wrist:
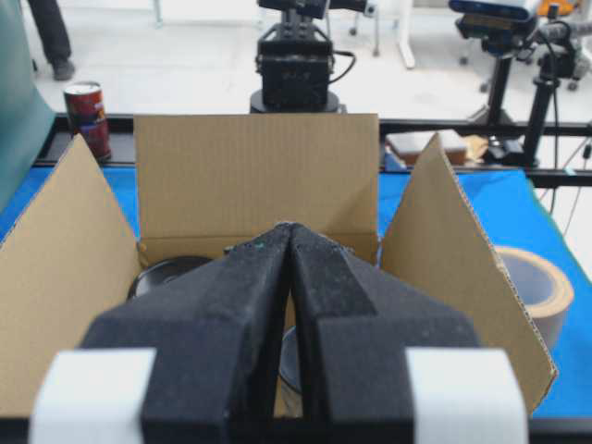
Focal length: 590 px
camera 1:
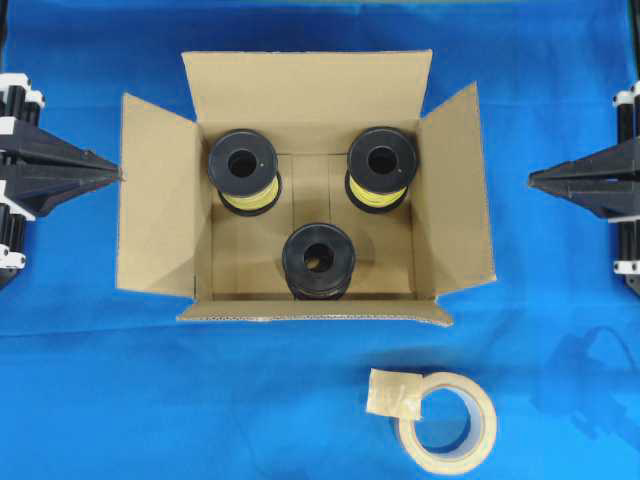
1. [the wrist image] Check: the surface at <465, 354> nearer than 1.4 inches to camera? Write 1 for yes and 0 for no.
0
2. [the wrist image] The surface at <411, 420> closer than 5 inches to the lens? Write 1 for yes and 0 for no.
1
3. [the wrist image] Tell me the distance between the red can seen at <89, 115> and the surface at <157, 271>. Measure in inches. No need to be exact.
13 inches
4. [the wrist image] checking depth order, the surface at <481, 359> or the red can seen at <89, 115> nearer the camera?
the surface at <481, 359>
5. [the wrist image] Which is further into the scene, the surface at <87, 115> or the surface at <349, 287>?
the surface at <87, 115>
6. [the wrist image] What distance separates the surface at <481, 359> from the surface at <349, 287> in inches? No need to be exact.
1 inch
